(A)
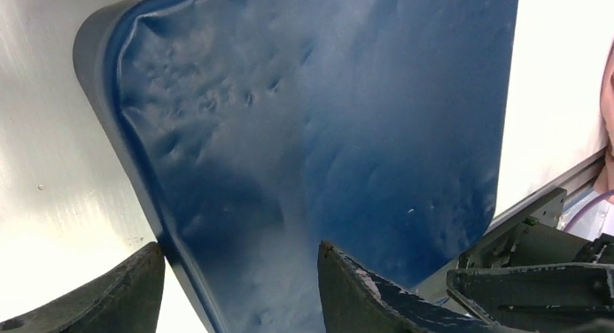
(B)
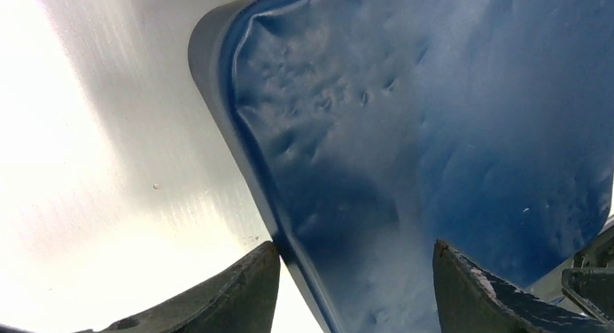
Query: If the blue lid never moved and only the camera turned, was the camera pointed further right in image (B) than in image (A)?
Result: no
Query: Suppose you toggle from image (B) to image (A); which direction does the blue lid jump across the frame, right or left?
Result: left
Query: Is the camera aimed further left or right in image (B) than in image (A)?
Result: left
